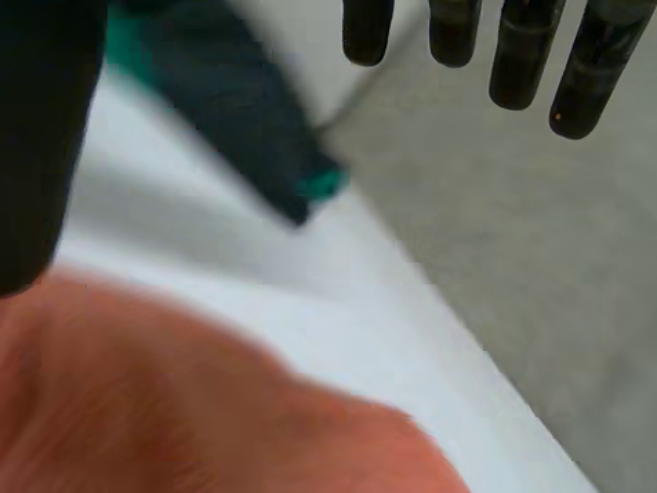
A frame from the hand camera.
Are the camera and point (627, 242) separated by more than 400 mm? Yes
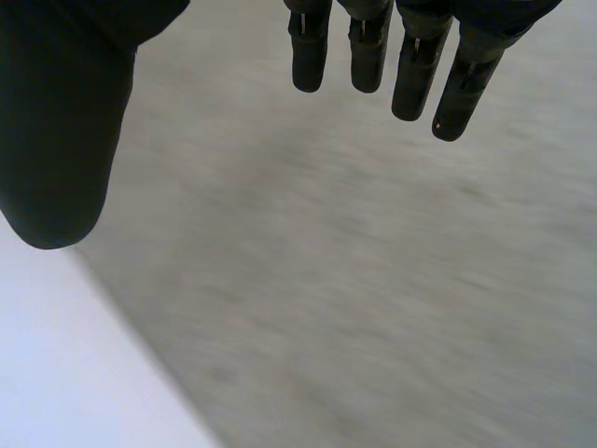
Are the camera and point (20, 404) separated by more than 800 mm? No
